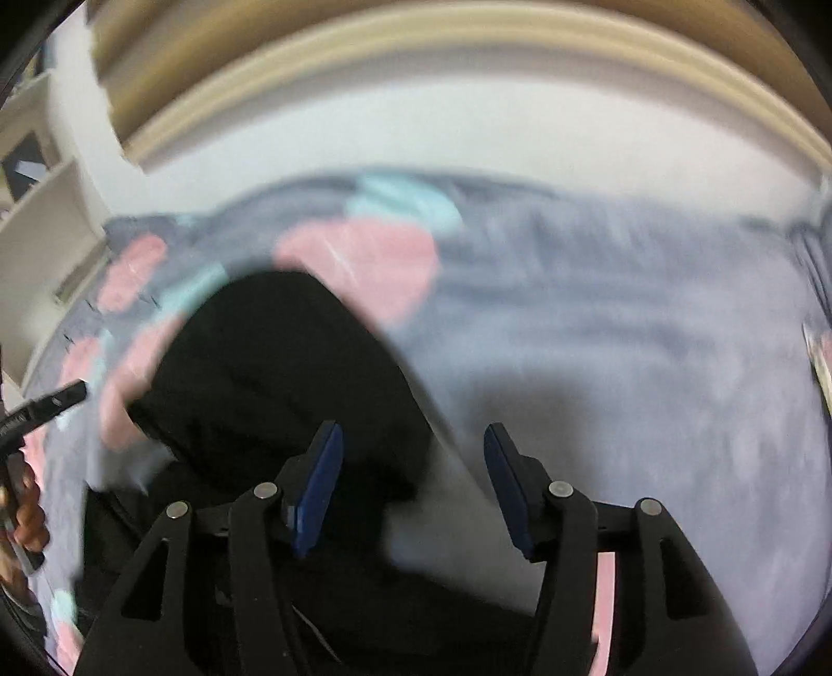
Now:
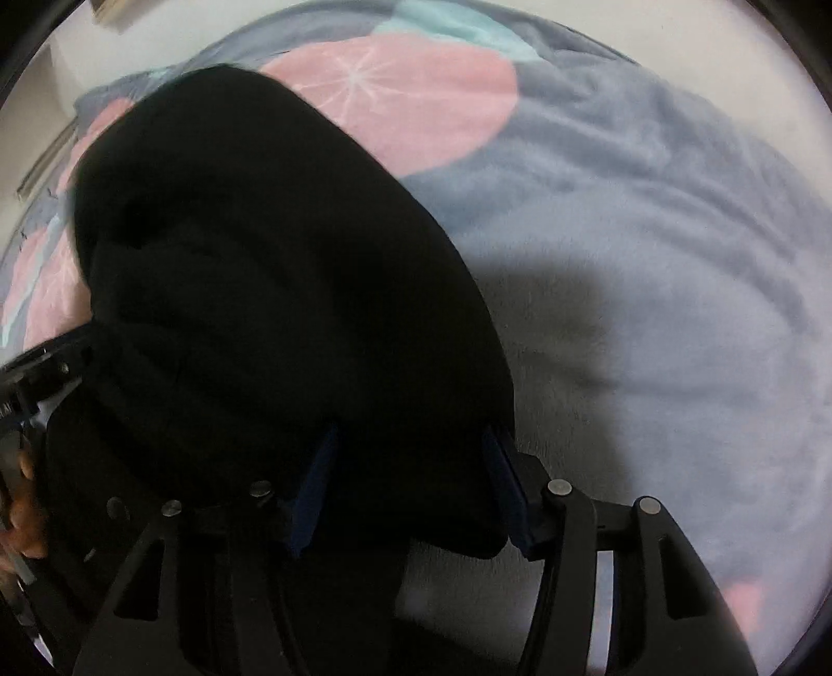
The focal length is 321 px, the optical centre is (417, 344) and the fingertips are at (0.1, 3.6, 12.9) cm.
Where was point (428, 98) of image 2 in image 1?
[383, 269]
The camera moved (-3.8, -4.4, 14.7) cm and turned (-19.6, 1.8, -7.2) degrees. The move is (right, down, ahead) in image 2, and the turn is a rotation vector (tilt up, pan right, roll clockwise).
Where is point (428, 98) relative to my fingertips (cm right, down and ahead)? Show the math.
In image 1: (383, 269)
Lens distortion: too large to triangulate
Depth by eye ≈ 16.5 cm
Right of the camera ≈ 0.7 cm
Down from the camera ≈ -16.2 cm
Offset = (right, down, depth) - fingertips = (0.7, -16.2, 16.5) - (0.1, 3.6, 12.9) = (0.6, -19.8, 3.6) cm
Between the fingers? no
